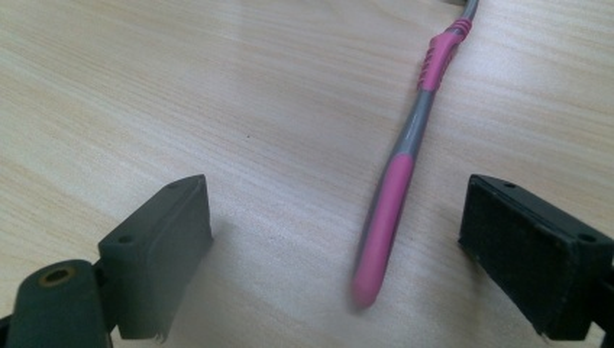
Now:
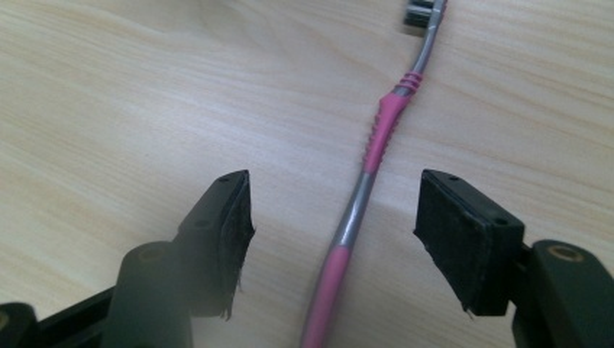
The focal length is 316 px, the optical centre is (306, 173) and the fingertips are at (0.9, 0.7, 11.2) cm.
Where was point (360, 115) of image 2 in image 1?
[409, 58]
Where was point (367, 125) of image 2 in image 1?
[416, 66]
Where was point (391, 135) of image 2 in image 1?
[444, 73]
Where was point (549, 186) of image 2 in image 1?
out of view
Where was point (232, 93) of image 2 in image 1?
[281, 35]
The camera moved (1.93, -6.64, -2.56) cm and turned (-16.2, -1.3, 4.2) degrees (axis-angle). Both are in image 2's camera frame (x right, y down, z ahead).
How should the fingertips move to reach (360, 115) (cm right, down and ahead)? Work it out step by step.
Match in image 1: (409, 58)
Lens distortion: small
With the camera's turn undone = (409, 58) rotated by (16.2, 1.3, -4.2) degrees = (421, -69)
Shift in y = -69 - 115 = -184 px
Pixels from centre = -69 - 173 = -242 px
Depth = (focal length * move down - pixels from centre * move ahead) / shift = (316 * (-6.64) - (-242) * (-2.56)) / (-184) = (-2098.24 - 619.52) / (-184) = -2717.76 / (-184) = 14.8 cm
Right of the camera = (x - centre x) * depth / focal length = (360 - 306) * 14.8 / 316 = 2.5 cm
Down from the camera = (y - centre y) * depth / focal length = (115 - 173) * 14.8 / 316 = -2.7 cm
Offset = (right, down, depth) - fingertips = (2.5, -2.7, 14.8) - (0.9, 0.7, 11.2) = (1.6, -3.4, 3.6) cm
Would closing now pinch that exact spot? no
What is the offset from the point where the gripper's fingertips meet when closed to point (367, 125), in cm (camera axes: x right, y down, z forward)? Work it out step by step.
Match in image 1: (416, 66)
Lens distortion: small
With the camera's turn undone = (416, 66) rotated by (16.2, 1.3, -4.2) degrees = (429, -59)
Shift in y = -59 - 125 = -184 px
Pixels from centre = -59 - 173 = -232 px
Depth = (focal length * move down - pixels from centre * move ahead) / shift = (316 * (-6.64) - (-232) * (-2.56)) / (-184) = (-2098.24 - 593.92) / (-184) = -2692.16 / (-184) = 14.6 cm
Right of the camera = (x - centre x) * depth / focal length = (367 - 306) * 14.6 / 316 = 2.8 cm
Down from the camera = (y - centre y) * depth / focal length = (125 - 173) * 14.6 / 316 = -2.2 cm
Offset = (right, down, depth) - fingertips = (2.8, -2.2, 14.6) - (0.9, 0.7, 11.2) = (1.9, -2.9, 3.4) cm
Would closing now pinch that exact spot? no
